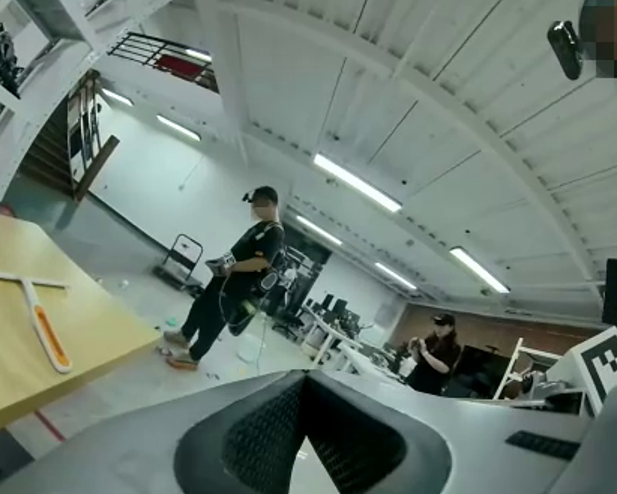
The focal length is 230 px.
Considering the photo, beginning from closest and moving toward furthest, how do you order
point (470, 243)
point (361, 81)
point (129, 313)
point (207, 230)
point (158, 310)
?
point (129, 313)
point (361, 81)
point (158, 310)
point (470, 243)
point (207, 230)

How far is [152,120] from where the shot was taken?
405.3 centimetres

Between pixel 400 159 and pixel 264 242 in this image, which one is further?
pixel 400 159

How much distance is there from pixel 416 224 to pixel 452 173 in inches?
54.46

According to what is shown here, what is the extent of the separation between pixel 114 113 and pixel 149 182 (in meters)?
2.174

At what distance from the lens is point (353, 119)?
2.334m

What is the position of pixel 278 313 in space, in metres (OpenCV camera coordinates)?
(-0.612, 1.353, 4.516)

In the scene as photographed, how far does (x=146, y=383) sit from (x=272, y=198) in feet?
5.120

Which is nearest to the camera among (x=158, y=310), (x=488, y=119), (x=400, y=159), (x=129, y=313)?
(x=129, y=313)

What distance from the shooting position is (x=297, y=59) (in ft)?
6.381

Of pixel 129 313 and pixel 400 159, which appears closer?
pixel 129 313

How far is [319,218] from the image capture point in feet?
15.244

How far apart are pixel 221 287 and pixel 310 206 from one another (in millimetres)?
3410

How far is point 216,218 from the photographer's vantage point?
166.30 inches

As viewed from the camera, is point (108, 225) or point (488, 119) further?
point (108, 225)

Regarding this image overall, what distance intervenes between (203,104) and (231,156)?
1209 mm

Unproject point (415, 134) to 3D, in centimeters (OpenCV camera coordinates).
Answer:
(105.6, -112.7, 205.5)

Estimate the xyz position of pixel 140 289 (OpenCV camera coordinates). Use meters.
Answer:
(-2.005, 0.482, 2.316)

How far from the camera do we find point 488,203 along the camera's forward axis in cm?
220.6

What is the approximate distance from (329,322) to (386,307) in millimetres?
1482

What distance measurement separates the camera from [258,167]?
14.675ft

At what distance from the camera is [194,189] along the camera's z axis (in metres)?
4.178

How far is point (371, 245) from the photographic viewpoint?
484.4 centimetres
